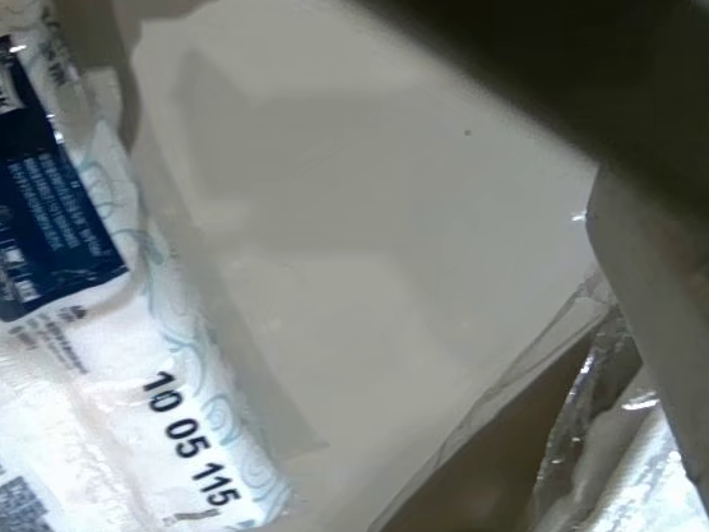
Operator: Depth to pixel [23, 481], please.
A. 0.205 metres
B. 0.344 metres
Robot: A. 0.205 metres
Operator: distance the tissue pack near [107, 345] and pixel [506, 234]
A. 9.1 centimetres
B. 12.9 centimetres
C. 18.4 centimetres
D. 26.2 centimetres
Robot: B. 12.9 centimetres
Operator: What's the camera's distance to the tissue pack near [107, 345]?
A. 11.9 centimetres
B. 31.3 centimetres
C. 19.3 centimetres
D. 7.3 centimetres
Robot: C. 19.3 centimetres
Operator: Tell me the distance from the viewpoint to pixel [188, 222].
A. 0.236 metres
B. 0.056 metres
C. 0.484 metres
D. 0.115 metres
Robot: A. 0.236 metres
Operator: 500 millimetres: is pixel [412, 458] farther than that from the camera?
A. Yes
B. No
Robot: B. No
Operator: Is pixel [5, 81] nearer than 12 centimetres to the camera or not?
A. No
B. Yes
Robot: A. No
